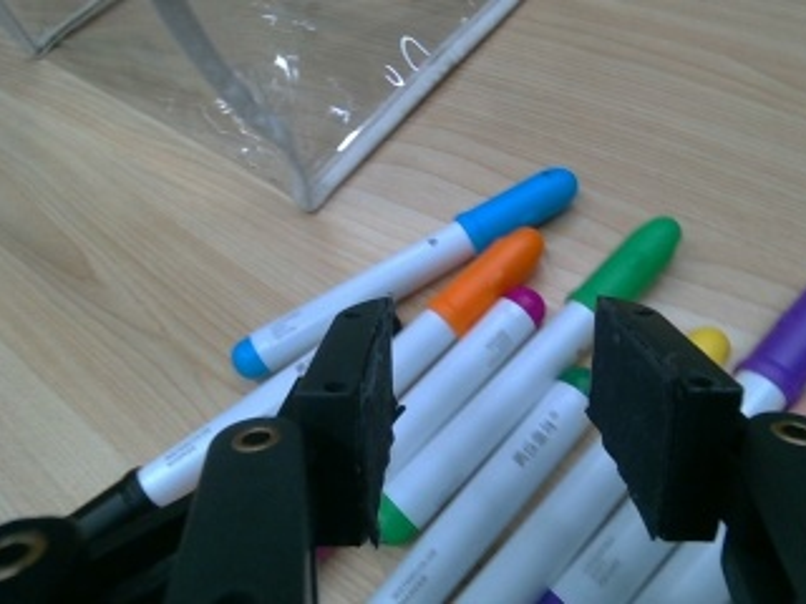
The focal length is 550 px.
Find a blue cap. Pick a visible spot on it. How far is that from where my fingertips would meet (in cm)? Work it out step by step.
Where the fingertips would meet: pixel (490, 333), depth ≈ 11.2 cm
Blue cap: pixel (535, 200), depth ≈ 19.5 cm
Forward = object depth - fingertip depth = 19.5 - 11.2 = 8.3 cm
Right of the fingertips ≈ 2.2 cm
Down from the fingertips ≈ -4.3 cm
Distance = √(forward² + right² + down²) = √(8.3² + 2.2² + (-4.3)²) = 9.6 cm
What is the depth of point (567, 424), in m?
0.151
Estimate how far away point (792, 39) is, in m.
0.242
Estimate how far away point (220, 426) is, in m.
0.164
